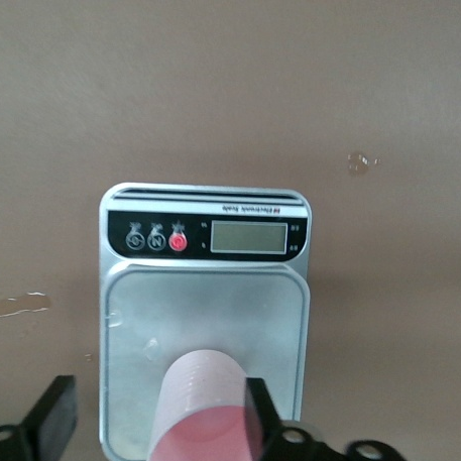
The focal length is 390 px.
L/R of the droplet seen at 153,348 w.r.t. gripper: left
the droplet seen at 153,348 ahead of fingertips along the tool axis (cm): 10
